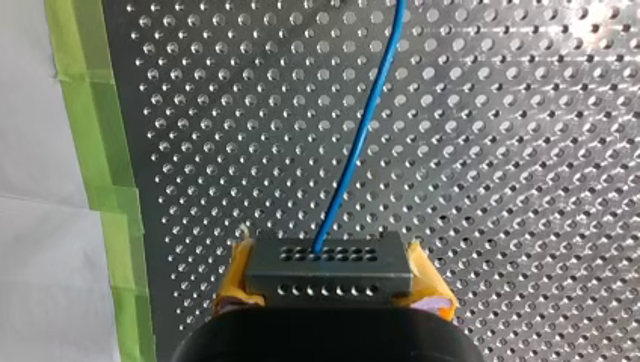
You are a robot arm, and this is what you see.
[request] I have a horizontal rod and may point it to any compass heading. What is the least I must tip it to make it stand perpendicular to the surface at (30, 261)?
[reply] 86 degrees
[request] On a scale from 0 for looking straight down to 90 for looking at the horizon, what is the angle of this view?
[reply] 22 degrees
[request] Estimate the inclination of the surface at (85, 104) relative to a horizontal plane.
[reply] 1 degree
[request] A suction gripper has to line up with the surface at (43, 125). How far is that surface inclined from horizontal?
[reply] 2 degrees
